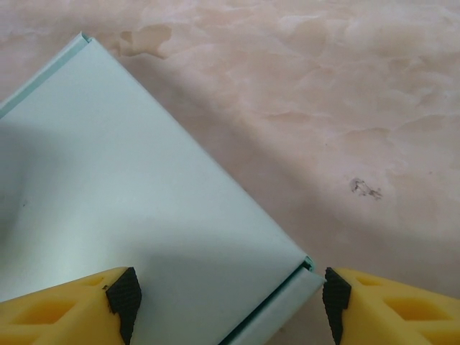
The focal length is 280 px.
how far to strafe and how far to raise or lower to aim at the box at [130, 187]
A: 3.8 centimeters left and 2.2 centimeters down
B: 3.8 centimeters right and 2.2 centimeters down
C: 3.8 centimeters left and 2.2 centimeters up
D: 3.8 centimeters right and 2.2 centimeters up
C
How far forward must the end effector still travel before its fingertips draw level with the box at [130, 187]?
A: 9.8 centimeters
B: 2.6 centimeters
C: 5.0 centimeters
B
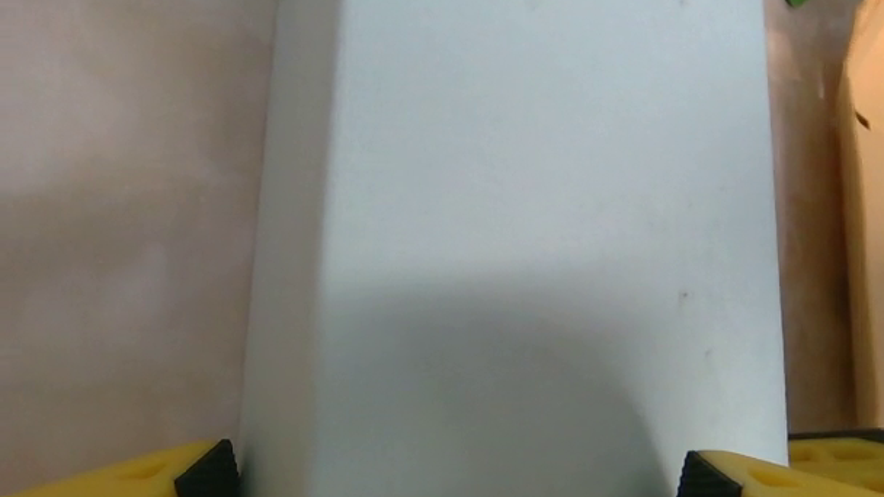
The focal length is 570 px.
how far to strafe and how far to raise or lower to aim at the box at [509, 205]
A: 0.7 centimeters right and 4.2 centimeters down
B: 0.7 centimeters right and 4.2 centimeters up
B
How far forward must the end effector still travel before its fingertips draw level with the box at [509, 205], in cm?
1.3 centimeters.
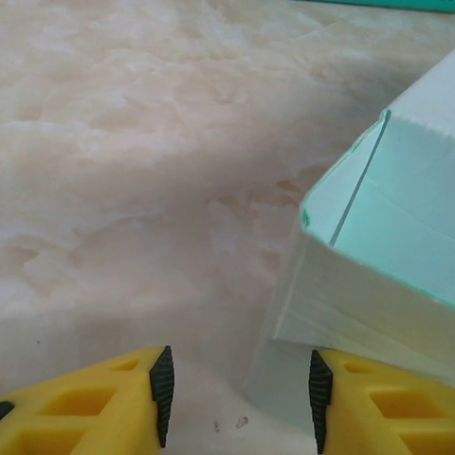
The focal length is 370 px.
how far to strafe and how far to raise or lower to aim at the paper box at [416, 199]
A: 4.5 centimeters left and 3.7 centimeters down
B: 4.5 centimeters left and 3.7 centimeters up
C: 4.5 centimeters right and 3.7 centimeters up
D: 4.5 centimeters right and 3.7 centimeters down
C
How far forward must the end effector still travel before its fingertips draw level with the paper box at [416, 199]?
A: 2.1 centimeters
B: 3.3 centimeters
A
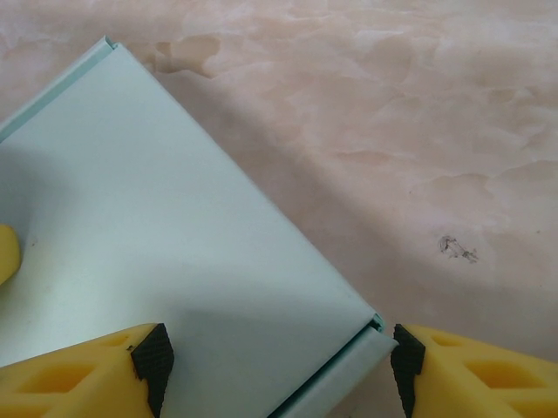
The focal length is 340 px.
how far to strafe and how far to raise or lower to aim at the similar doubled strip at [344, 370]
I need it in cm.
1.6 centimeters right and 0.1 centimeters down.
